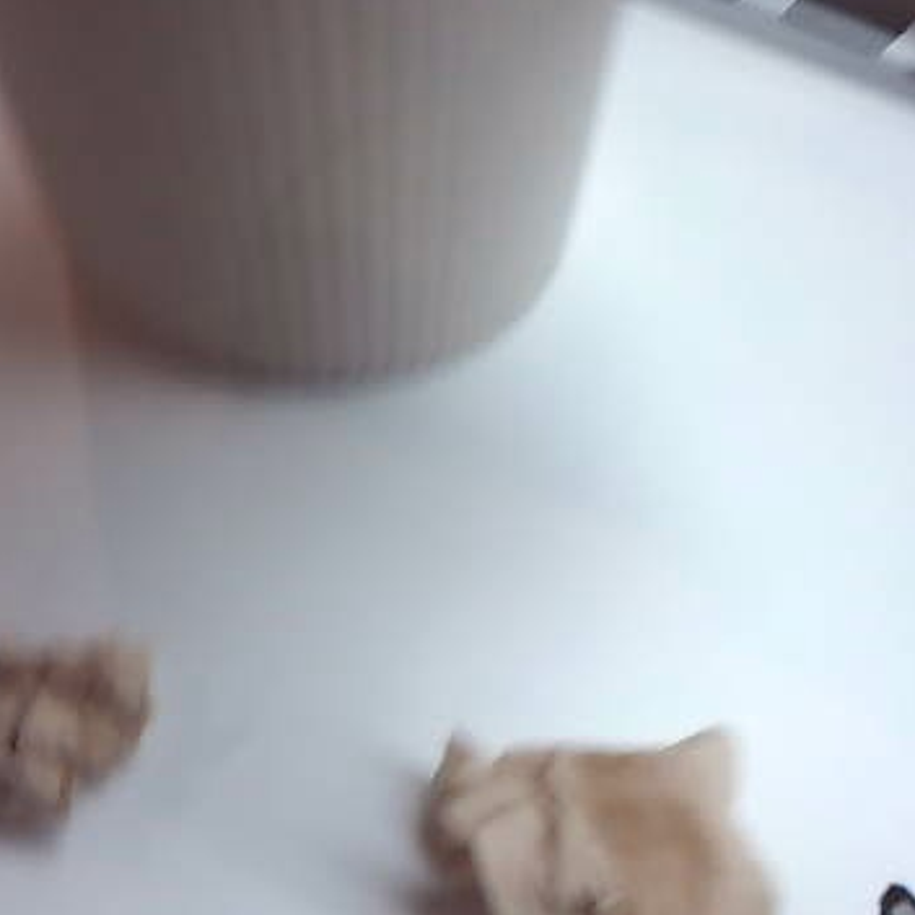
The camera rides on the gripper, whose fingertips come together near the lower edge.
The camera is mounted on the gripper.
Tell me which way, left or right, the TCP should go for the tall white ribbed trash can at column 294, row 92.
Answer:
Left.
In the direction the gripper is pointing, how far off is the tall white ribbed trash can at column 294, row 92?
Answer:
221 millimeters more.
